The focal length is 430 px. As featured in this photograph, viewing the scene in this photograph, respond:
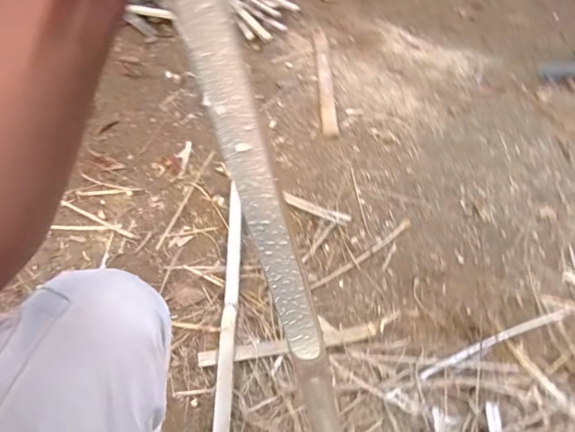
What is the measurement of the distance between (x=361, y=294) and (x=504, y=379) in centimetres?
28.7

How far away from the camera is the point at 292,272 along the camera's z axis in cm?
29.0

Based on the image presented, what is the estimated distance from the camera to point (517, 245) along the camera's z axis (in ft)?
3.123

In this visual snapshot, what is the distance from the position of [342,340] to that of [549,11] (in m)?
1.670

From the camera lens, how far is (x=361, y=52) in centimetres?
141.3

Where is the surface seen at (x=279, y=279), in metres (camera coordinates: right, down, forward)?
(-0.006, 0.044, 0.292)

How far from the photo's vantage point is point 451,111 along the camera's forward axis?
124.2 centimetres

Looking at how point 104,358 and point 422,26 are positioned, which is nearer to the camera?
point 104,358

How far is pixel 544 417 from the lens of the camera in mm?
701

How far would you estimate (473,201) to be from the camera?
103.7 centimetres

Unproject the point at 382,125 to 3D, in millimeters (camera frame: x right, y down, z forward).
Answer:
(264, -251, 1186)

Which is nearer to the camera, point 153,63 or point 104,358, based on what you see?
point 104,358

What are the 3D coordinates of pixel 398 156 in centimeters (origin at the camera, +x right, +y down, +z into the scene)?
(29.0, -15.5, 111.6)

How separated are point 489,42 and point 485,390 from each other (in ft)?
4.192

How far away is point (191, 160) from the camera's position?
1.053 m

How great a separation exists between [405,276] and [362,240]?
0.120 m

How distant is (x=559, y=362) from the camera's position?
79.7cm

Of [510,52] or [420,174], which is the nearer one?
[420,174]

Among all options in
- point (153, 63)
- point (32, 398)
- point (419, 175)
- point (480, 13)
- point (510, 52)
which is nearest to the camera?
point (32, 398)

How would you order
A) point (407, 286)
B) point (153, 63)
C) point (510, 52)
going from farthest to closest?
point (510, 52), point (153, 63), point (407, 286)

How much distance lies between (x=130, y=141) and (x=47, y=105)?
0.915 metres

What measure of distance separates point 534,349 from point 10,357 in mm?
837

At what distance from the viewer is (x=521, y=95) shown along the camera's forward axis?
1.324m
